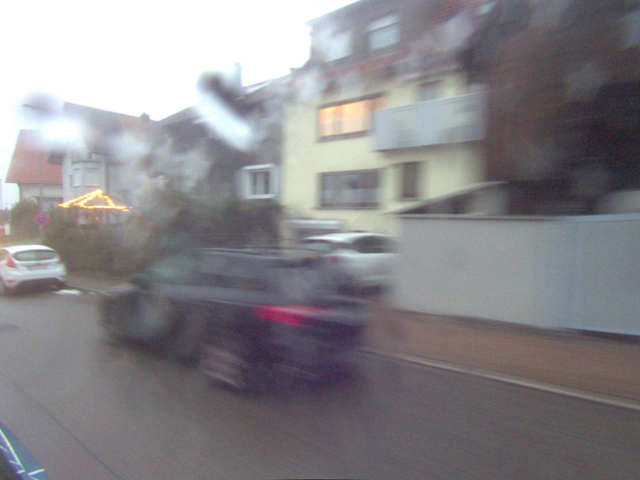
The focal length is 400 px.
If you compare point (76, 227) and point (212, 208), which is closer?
point (212, 208)

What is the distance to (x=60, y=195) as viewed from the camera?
134 ft

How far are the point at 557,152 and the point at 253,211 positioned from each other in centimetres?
1105

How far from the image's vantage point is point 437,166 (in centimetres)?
1099

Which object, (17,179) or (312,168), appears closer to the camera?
(312,168)

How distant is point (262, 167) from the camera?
56.4ft

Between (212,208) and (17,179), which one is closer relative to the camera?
(212,208)

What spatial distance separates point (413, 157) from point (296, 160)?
5.96 metres

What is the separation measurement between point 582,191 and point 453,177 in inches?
123

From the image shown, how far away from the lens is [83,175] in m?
29.3

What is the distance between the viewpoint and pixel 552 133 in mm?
6023

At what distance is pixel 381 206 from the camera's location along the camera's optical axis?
13.9 m

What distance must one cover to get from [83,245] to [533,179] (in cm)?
1698

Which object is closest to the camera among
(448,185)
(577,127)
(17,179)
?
(577,127)

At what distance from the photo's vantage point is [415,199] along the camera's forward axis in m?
11.6

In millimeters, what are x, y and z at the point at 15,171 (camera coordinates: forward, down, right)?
(39889, -6721, -30379)

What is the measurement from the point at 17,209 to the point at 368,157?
3642 centimetres

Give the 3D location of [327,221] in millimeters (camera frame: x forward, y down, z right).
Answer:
(15072, -676, 278)

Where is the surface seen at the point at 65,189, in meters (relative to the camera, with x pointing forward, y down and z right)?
(34.32, -4.21, -21.90)

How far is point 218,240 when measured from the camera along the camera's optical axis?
14.2 metres

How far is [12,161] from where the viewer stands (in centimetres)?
4046

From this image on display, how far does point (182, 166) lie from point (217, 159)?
189 cm

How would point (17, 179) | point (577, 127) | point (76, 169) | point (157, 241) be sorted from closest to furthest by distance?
point (577, 127), point (157, 241), point (76, 169), point (17, 179)
